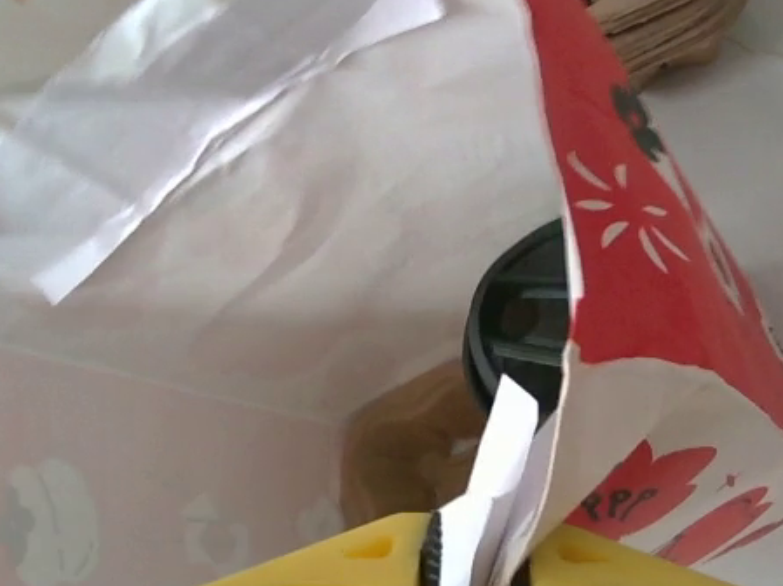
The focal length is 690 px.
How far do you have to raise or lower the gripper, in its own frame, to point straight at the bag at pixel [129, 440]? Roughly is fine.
The gripper should go 75 millimetres down.
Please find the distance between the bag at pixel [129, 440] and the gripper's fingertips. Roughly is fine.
Estimated at 182 millimetres.
